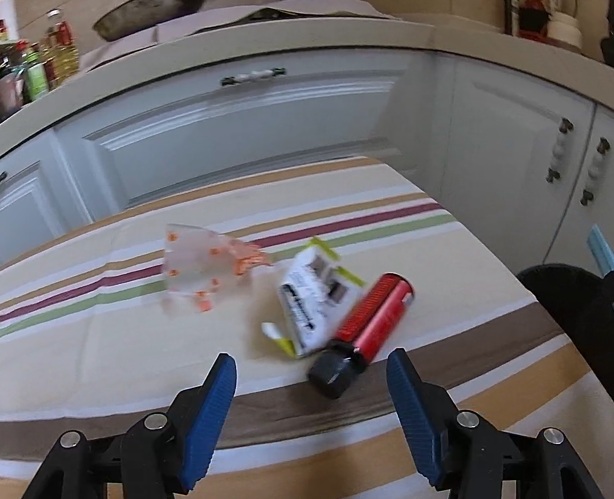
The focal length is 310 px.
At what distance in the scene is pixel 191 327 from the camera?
0.173 meters

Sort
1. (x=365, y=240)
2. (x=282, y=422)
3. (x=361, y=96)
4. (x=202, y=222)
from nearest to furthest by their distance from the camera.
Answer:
(x=282, y=422) → (x=365, y=240) → (x=202, y=222) → (x=361, y=96)

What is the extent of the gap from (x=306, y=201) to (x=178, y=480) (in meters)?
0.240

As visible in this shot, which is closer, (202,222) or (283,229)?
(283,229)

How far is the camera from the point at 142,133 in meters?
0.495

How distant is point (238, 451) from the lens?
0.375 feet

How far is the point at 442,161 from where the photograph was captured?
2.278ft

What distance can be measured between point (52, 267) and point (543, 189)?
0.719m

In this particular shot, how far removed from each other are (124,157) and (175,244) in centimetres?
45.8

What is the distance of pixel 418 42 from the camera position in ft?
1.740

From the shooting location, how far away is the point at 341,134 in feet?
2.099

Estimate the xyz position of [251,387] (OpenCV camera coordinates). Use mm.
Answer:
(-27, 67, 141)

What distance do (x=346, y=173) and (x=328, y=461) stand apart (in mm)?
264

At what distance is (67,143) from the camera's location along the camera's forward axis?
43.5cm

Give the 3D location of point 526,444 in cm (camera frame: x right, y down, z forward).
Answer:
(6.4, 5.4, 6.0)

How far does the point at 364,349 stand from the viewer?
0.132 m

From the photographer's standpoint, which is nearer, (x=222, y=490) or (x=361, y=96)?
(x=222, y=490)

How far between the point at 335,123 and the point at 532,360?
0.589m

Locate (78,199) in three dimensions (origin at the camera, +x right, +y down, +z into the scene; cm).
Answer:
(-45.9, -11.3, 50.1)

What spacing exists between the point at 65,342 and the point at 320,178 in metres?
0.269

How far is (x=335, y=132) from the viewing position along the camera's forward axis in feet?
2.074

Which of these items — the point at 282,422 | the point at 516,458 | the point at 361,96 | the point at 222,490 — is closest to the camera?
the point at 516,458

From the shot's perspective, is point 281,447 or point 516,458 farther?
point 281,447
